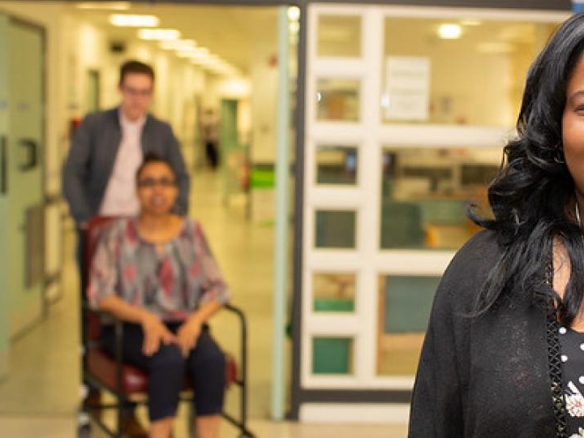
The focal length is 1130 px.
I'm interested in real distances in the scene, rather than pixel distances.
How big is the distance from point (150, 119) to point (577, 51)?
3.99 m

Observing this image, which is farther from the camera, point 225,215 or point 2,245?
point 225,215

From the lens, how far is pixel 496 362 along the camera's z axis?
4.94 feet

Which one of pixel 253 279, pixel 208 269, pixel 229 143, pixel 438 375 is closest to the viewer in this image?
pixel 438 375

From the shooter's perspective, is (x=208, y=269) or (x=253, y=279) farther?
(x=253, y=279)

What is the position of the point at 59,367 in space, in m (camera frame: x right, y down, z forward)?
(-1.27, 0.82, 6.34)

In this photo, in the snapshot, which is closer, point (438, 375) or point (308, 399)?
point (438, 375)

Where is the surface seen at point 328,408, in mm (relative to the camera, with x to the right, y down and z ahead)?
(167, 877, 5238)

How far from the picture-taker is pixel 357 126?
509 centimetres

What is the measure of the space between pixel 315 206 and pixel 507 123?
0.95 meters

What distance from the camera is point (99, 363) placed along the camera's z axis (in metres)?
4.37

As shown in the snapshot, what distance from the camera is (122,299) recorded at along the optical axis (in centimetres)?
433

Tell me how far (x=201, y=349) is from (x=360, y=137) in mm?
1372

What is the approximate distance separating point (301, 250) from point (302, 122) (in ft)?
1.90

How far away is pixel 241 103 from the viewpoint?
94.3 ft

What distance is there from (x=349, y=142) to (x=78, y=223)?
4.08 ft

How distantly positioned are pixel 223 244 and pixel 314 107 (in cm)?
745

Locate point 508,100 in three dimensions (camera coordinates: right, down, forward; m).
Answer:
(0.97, -0.53, 5.00)

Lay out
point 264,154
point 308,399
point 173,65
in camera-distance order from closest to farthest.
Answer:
point 308,399, point 264,154, point 173,65

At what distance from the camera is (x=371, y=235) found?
5.14m

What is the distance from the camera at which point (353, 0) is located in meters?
4.99

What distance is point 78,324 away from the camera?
7595 millimetres

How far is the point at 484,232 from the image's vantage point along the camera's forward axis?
1.65 metres
